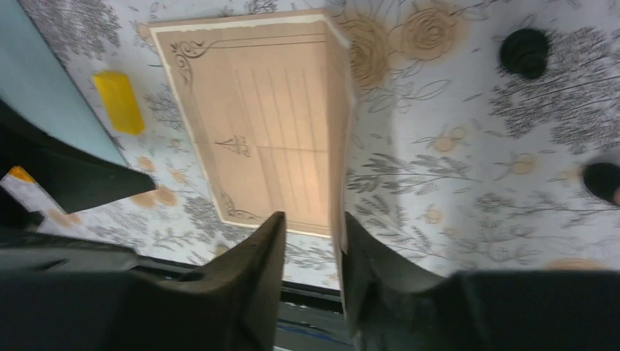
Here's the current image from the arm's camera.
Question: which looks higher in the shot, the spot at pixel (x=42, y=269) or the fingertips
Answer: The fingertips are higher in the shot.

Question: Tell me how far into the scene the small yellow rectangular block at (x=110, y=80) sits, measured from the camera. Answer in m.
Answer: Close to 0.246m.

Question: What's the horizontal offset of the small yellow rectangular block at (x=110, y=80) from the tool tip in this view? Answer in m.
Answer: Maybe 0.158m to the left.

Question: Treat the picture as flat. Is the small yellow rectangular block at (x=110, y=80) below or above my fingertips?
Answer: The small yellow rectangular block at (x=110, y=80) appears above the fingertips in the picture.

